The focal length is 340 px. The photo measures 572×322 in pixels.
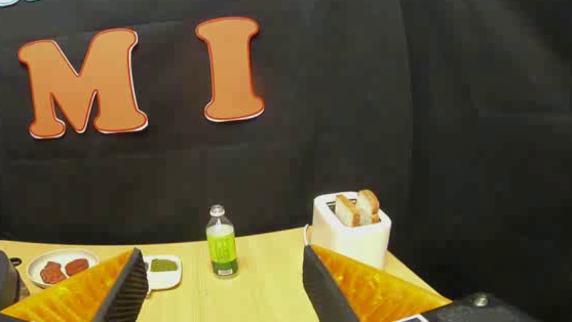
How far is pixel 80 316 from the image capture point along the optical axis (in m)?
0.084

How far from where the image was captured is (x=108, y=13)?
2.317 ft

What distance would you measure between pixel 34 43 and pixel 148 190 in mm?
597

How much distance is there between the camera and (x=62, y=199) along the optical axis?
2.731ft

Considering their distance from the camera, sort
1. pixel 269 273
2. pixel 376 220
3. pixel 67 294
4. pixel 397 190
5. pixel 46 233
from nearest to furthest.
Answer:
pixel 67 294 → pixel 376 220 → pixel 269 273 → pixel 46 233 → pixel 397 190

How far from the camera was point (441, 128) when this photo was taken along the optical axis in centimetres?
93.0

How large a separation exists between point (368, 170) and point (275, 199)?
313mm

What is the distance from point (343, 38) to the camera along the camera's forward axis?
90.2cm

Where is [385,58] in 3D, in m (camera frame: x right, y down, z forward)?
(0.323, -0.343, 0.953)

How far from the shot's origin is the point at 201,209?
0.951m

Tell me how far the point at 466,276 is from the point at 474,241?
5.77 inches

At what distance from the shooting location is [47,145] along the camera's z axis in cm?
77.1

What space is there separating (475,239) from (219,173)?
0.821 m

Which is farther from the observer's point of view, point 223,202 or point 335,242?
point 223,202

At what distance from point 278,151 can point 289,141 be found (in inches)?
1.76

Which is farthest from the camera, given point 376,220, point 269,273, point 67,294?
point 269,273

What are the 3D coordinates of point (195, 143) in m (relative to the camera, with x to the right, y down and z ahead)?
(-0.249, -0.054, 0.887)

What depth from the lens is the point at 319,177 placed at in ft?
3.330

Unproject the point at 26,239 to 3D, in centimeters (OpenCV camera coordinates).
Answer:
(-85.2, 35.8, 84.4)

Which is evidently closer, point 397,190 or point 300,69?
point 300,69

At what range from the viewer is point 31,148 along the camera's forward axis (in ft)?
2.490

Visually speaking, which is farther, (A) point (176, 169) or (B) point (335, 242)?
(A) point (176, 169)

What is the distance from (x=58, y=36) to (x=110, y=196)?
556mm
